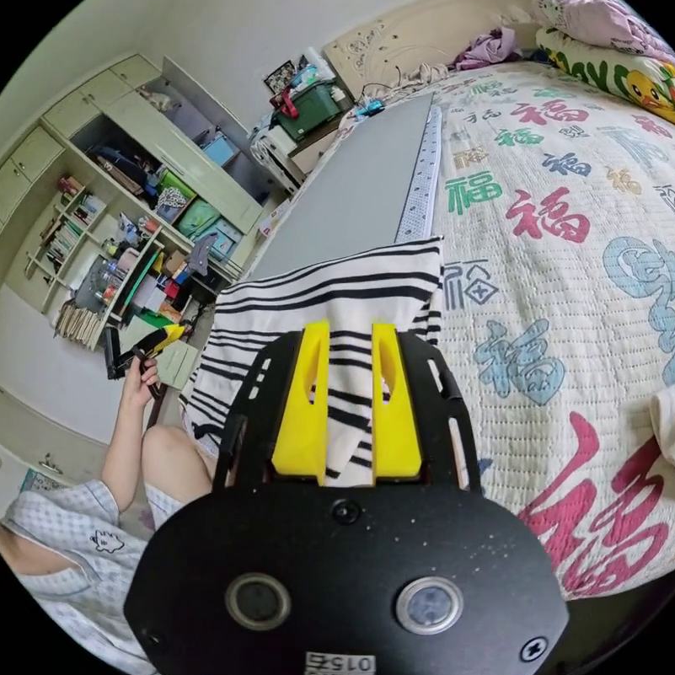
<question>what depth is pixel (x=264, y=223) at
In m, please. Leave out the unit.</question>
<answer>2.641</answer>
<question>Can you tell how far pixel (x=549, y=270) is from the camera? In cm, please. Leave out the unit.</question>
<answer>25.2</answer>
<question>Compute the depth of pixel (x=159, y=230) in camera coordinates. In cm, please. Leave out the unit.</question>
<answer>213.1</answer>
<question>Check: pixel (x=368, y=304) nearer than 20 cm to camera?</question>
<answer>no</answer>
